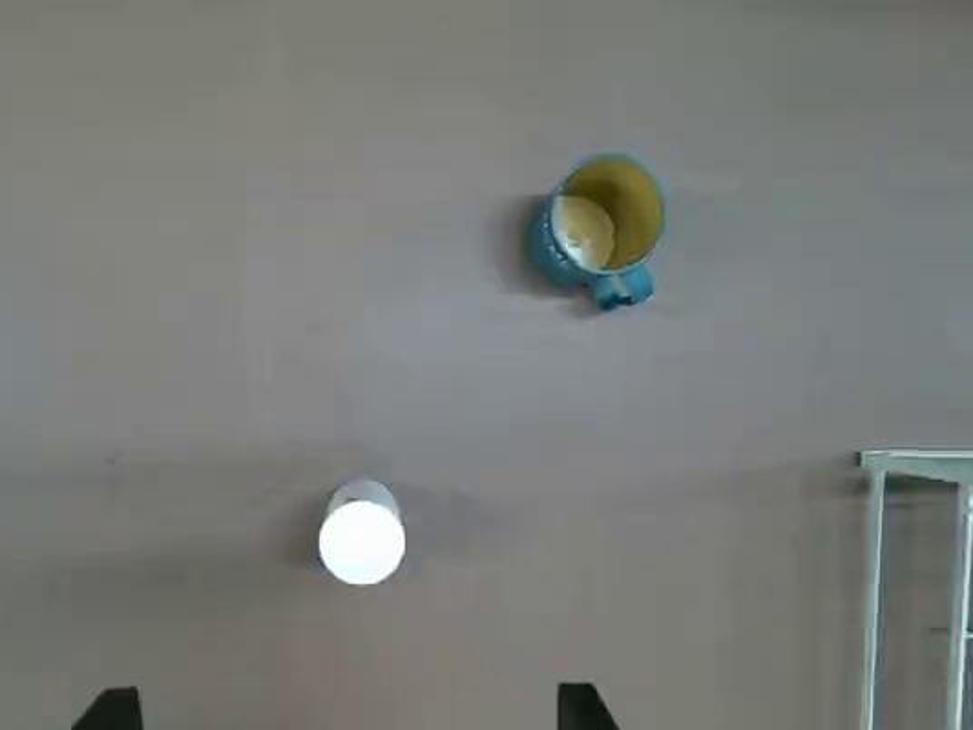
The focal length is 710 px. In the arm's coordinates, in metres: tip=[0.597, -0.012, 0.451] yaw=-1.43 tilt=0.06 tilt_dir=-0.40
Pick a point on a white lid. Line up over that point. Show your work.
White lid: pixel (362, 533)
Spot straight below the gripper: (369, 475)
Gap right in the image ≈ -0.005 m
Gap up in the image ≈ -0.028 m
Image right, in the arm's axes = (cos(yaw), sin(yaw)) = (cos(-1.43), sin(-1.43)) = (0.140, -0.990)
Image up, in the arm's axes = (-sin(yaw), cos(yaw)) = (0.990, 0.140)
Move = gap right × image right + gap up × image up = -0.005 × (0.140, -0.990) + (-0.028) × (0.990, 0.140) = (-0.028, 0.001) m
Goal = tip + move = (0.597, -0.012) + (-0.028, 0.001) = (0.569, -0.011) m
Distance to move = √((-0.028)² + 0.001²) = 0.028 m
Lined up before the move (within 0.02 m)? 0.028 ≥ 0.02, so no
